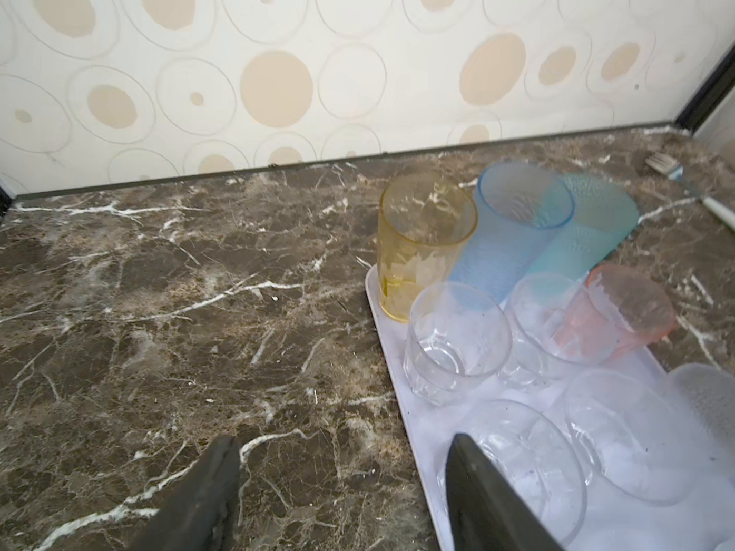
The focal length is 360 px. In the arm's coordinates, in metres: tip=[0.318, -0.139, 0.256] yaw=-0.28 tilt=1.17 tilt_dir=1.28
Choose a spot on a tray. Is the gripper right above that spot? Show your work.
Tray: at (634, 535)
Where the gripper would land: (330, 541)
Offset right in the image ≈ 0.244 m
Offset up in the image ≈ 0.001 m
Image right, in the arm's axes = (cos(yaw), sin(yaw)) = (cos(-0.28), sin(-0.28)) = (0.961, -0.276)
Image up, in the arm's axes = (-sin(yaw), cos(yaw)) = (0.276, 0.961)
Move = offset right × image right + offset up × image up = 0.244 × (0.961, -0.276) + 0.001 × (0.276, 0.961) = (0.235, -0.066) m
Goal = tip + move = (0.318, -0.139) + (0.235, -0.066) = (0.553, -0.205) m
Distance to move = √(0.235² + (-0.066)²) = 0.244 m
Lined up (within 0.02 m)? 0.244 ≥ 0.02, so no
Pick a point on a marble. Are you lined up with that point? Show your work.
Marble: at (163, 317)
Where the gripper would land: (330, 541)
Offset right in the image ≈ -0.190 m
Offset up in the image ≈ 0.191 m
Image right, in the arm's axes = (cos(yaw), sin(yaw)) = (cos(-0.28), sin(-0.28)) = (0.961, -0.276)
Image up, in the arm's axes = (-sin(yaw), cos(yaw)) = (0.276, 0.961)
Move = offset right × image right + offset up × image up = -0.190 × (0.961, -0.276) + 0.191 × (0.276, 0.961) = (-0.130, 0.236) m
Goal = tip + move = (0.318, -0.139) + (-0.130, 0.236) = (0.188, 0.097) m
Distance to move = √((-0.130)² + 0.236²) = 0.269 m
Lined up (within 0.02 m)? 0.269 ≥ 0.02, so no
